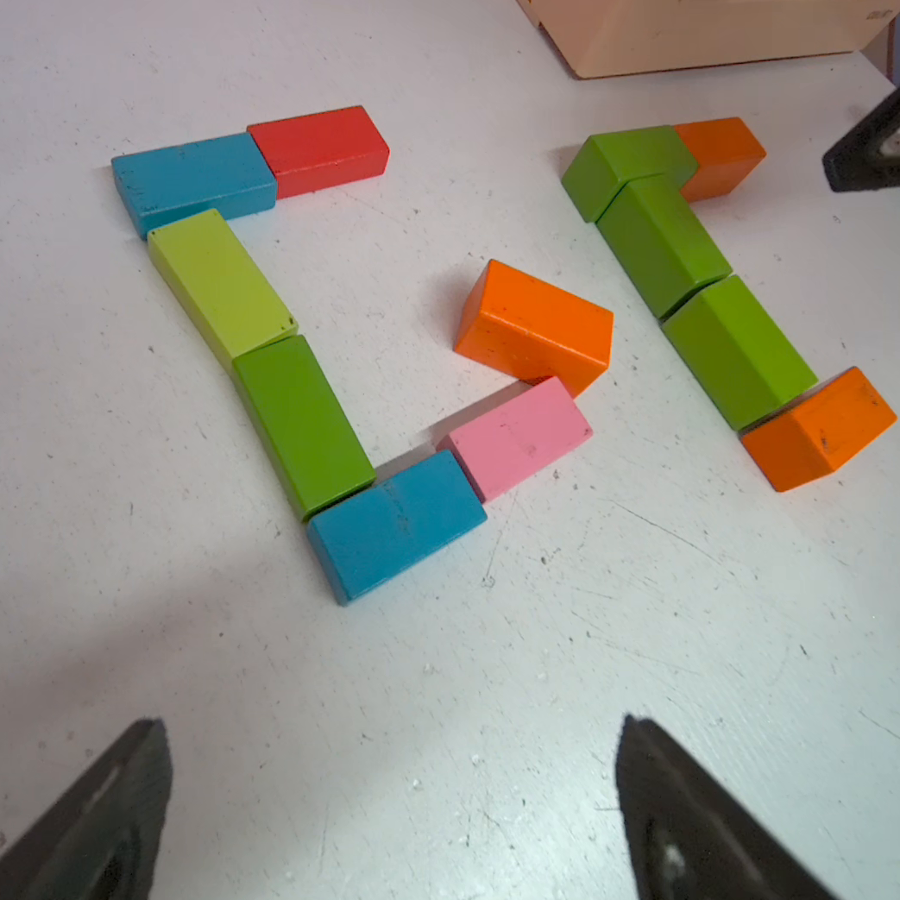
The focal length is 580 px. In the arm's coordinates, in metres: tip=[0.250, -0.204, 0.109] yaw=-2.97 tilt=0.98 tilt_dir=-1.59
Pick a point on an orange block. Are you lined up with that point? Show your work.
Orange block: at (532, 332)
Going straight down, the gripper lands at: (302, 755)
Error right in the image ≈ 0.080 m
Error up in the image ≈ 0.141 m
Image right, in the arm's axes = (cos(yaw), sin(yaw)) = (cos(-2.97), sin(-2.97)) = (-0.985, -0.171)
Image up, in the arm's axes = (-sin(yaw), cos(yaw)) = (0.171, -0.985)
Move = error right × image right + error up × image up = 0.080 × (-0.985, -0.171) + 0.141 × (0.171, -0.985) = (-0.055, -0.153) m
Goal = tip + move = (0.250, -0.204) + (-0.055, -0.153) = (0.195, -0.357) m
Length of the move = √((-0.055)² + (-0.153)²) = 0.163 m
Lined up (within 0.02 m)? 0.163 ≥ 0.02, so no
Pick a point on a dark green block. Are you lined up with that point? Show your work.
Dark green block: at (325, 468)
Going straight down, the gripper lands at: (302, 755)
Error right in the image ≈ 0.000 m
Error up in the image ≈ 0.083 m
Image right, in the arm's axes = (cos(yaw), sin(yaw)) = (cos(-2.97), sin(-2.97)) = (-0.985, -0.171)
Image up, in the arm's axes = (-sin(yaw), cos(yaw)) = (0.171, -0.985)
Move = error right × image right + error up × image up = 0.000 × (-0.985, -0.171) + 0.083 × (0.171, -0.985) = (0.014, -0.082) m
Goal = tip + move = (0.250, -0.204) + (0.014, -0.082) = (0.264, -0.286) m
Length of the move = √(0.014² + (-0.082)²) = 0.083 m
Lined up (within 0.02 m)? 0.083 ≥ 0.02, so no
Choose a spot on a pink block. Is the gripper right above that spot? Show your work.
Pink block: at (532, 429)
Going straight down, the gripper lands at: (302, 755)
Error right in the image ≈ 0.083 m
Error up in the image ≈ 0.107 m
Image right, in the arm's axes = (cos(yaw), sin(yaw)) = (cos(-2.97), sin(-2.97)) = (-0.985, -0.171)
Image up, in the arm's axes = (-sin(yaw), cos(yaw)) = (0.171, -0.985)
Move = error right × image right + error up × image up = 0.083 × (-0.985, -0.171) + 0.107 × (0.171, -0.985) = (-0.063, -0.120) m
Goal = tip + move = (0.250, -0.204) + (-0.063, -0.120) = (0.187, -0.324) m
Length of the move = √((-0.063)² + (-0.120)²) = 0.136 m
Lined up (within 0.02 m)? 0.136 ≥ 0.02, so no
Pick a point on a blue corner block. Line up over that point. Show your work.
Blue corner block: at (382, 530)
Going straight down, the gripper lands at: (302, 755)
Error right in the image ≈ 0.021 m
Error up in the image ≈ 0.064 m
Image right, in the arm's axes = (cos(yaw), sin(yaw)) = (cos(-2.97), sin(-2.97)) = (-0.985, -0.171)
Image up, in the arm's axes = (-sin(yaw), cos(yaw)) = (0.171, -0.985)
Move = error right × image right + error up × image up = 0.021 × (-0.985, -0.171) + 0.064 × (0.171, -0.985) = (-0.010, -0.067) m
Goal = tip + move = (0.250, -0.204) + (-0.010, -0.067) = (0.240, -0.271) m
Length of the move = √((-0.010)² + (-0.067)²) = 0.068 m
Lined up already (within 0.02 m)? 0.068 ≥ 0.02, so no
